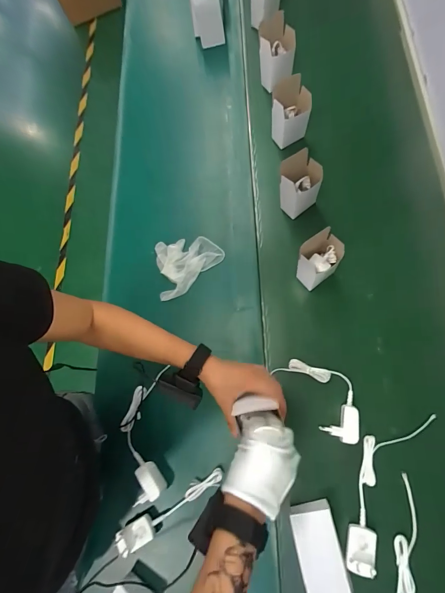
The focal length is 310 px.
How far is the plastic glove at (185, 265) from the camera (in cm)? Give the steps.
Opposite edges: (156, 256), (225, 256)
Actual size: about 15.0 cm
Apparent size = 225 - 156 = 69 px
Depth = focal length * actual size / apparent size = 310 * 15.0 / 69 = 67.4 cm
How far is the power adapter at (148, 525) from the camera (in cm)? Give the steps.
Opposite edges: (116, 547), (223, 471)
Actual size: about 22.8 cm
Apparent size = sqrt((223 - 116)^2 + (547 - 471)^2) = 131 px
Depth = focal length * actual size / apparent size = 310 * 22.8 / 131 = 54.0 cm
